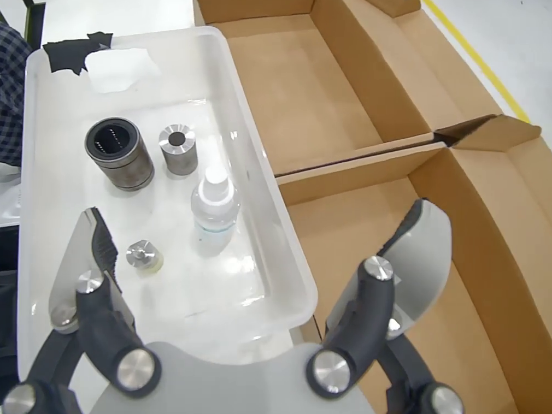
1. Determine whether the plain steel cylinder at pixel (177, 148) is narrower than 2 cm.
No.
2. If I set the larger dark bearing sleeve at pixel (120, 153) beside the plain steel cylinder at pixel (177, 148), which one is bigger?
larger dark bearing sleeve
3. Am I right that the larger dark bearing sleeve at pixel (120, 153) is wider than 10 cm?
No.
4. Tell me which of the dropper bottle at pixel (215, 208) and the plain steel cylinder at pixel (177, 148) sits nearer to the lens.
dropper bottle
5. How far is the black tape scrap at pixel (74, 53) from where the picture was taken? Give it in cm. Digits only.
25.8
